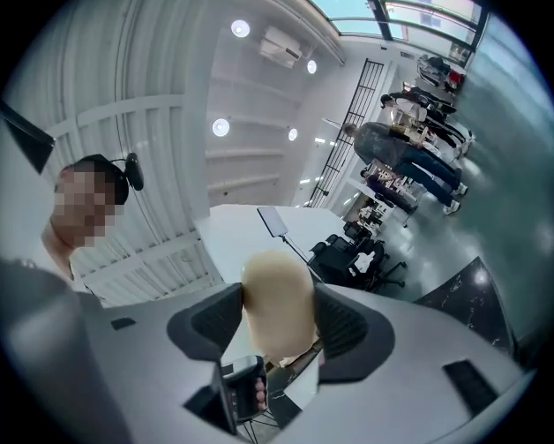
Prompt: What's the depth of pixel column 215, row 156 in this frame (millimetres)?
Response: It's about 4625 millimetres away.

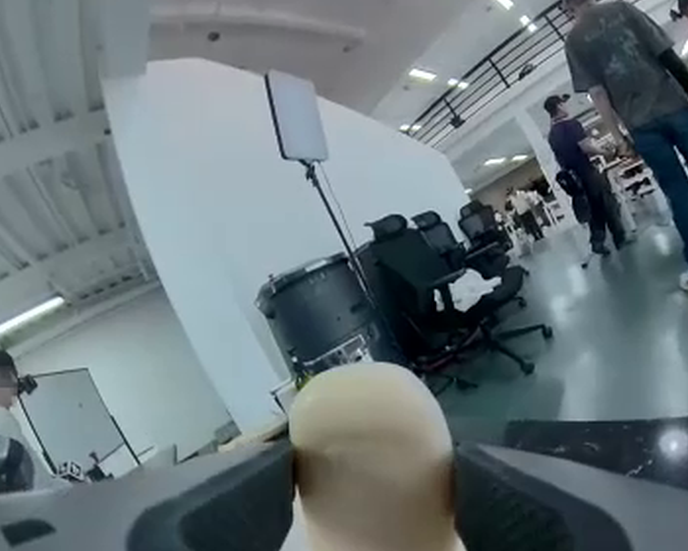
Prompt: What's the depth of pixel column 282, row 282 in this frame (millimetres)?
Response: It's about 1608 millimetres away.

